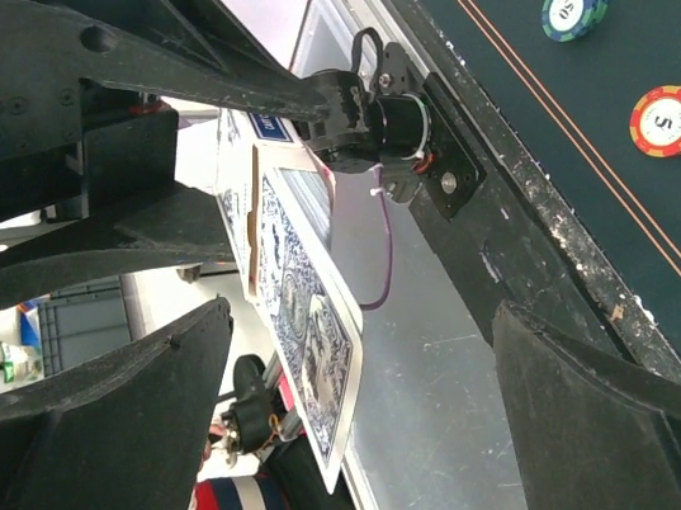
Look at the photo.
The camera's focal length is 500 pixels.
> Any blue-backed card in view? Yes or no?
yes
